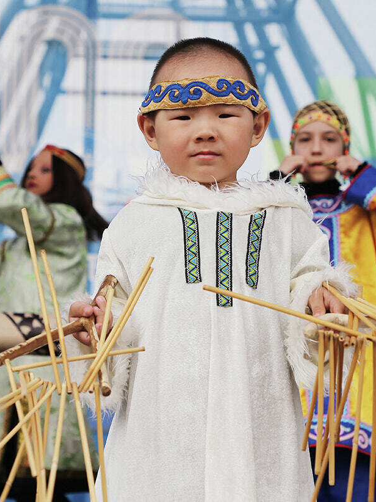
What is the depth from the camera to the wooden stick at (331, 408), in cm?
107.3
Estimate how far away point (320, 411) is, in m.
1.062
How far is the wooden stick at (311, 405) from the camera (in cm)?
109.5
